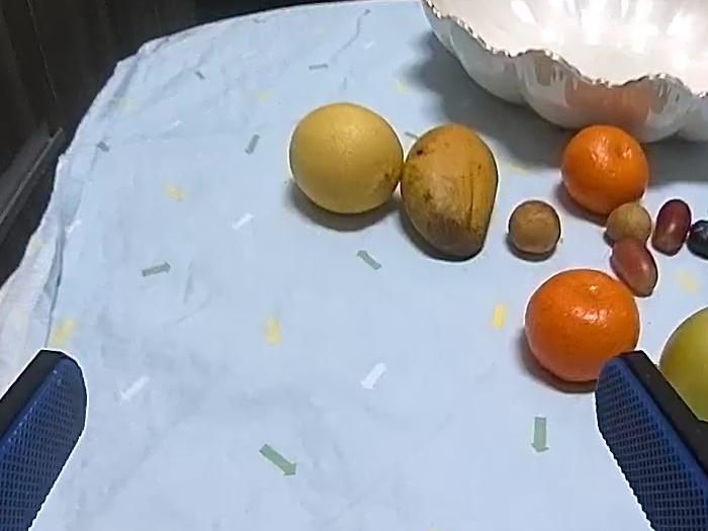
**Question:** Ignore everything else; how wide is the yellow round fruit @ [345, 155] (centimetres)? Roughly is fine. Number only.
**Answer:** 5

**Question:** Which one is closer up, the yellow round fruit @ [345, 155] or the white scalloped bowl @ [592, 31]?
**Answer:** yellow round fruit

